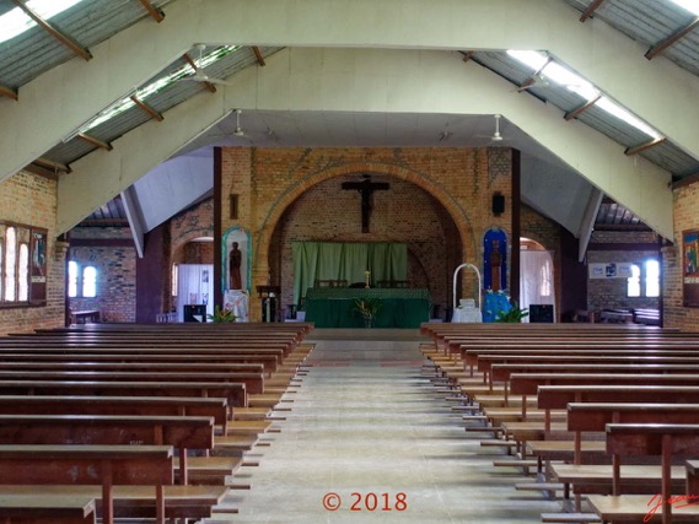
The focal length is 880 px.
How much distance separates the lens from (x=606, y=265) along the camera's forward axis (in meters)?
25.2

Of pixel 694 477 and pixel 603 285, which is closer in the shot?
pixel 694 477

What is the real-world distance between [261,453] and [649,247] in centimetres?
2074

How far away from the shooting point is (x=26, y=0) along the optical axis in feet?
30.3

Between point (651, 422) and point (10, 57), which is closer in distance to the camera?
point (651, 422)

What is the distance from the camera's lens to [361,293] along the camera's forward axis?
19.7m

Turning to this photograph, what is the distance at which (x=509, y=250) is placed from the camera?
20.5 m

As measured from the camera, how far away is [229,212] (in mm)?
20834

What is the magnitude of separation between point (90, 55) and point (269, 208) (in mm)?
9511

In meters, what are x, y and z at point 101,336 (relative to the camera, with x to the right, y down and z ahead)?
(-3.01, 0.91, 10.72)

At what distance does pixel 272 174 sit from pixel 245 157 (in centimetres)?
75

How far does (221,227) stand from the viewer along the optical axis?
20.8 meters

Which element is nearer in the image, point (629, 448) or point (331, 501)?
point (629, 448)

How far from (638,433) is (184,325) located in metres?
11.2

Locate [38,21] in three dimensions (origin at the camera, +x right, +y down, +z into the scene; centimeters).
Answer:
(-346, -268, 985)

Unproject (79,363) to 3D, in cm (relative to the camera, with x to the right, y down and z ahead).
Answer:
(-216, 82, 706)

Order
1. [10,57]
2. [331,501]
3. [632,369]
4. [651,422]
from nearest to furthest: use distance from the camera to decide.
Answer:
[651,422], [331,501], [632,369], [10,57]

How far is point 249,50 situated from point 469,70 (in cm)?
394

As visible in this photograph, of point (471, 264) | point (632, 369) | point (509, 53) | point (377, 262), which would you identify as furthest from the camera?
point (377, 262)

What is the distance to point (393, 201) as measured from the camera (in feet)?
79.2

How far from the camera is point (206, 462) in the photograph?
462cm

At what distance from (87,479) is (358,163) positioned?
59.5 ft

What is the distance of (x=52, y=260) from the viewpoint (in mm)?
15280
